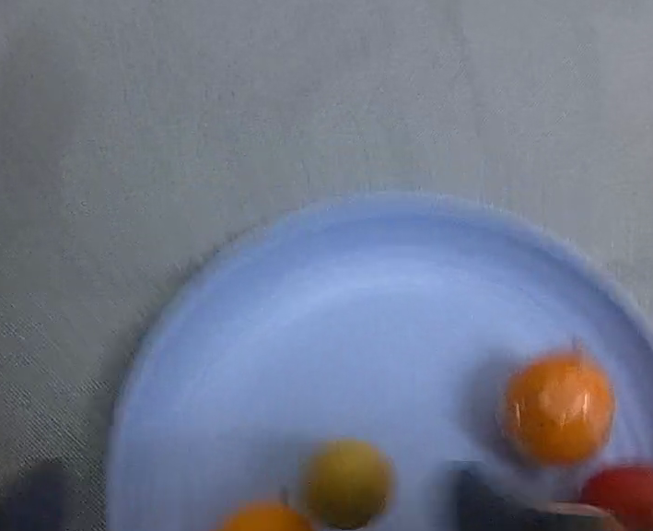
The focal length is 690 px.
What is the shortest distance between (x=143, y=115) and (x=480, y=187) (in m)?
0.140

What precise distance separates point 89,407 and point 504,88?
220 mm

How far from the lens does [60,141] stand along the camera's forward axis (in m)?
0.262

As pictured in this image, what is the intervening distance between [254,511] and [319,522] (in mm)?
23

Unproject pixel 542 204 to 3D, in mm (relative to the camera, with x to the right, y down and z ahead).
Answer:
(88, -25, 269)

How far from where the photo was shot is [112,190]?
0.830 feet

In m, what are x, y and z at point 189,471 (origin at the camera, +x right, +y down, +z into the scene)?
(-0.040, 0.061, 0.193)

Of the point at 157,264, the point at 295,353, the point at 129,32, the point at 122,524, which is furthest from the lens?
the point at 129,32

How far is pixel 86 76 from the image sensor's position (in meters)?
0.278

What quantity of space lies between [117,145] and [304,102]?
0.079 m

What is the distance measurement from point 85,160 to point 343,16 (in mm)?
138

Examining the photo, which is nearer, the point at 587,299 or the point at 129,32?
the point at 587,299

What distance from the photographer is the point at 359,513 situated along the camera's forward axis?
0.182 meters

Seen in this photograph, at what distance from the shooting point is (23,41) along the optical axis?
0.285 metres

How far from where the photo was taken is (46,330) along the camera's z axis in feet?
0.729

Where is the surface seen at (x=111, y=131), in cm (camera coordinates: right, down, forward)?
(-8.6, -5.5, 26.6)

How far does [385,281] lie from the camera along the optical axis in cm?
23.0

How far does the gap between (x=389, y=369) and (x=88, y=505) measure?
4.13 inches

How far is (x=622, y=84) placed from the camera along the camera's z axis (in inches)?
12.12

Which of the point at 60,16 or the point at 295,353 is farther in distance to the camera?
the point at 60,16

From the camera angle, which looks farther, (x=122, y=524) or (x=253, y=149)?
(x=253, y=149)

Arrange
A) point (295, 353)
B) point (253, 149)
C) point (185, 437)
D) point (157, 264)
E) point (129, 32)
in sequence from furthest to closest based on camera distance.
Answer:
point (129, 32)
point (253, 149)
point (157, 264)
point (295, 353)
point (185, 437)

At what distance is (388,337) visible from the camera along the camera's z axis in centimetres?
22.3
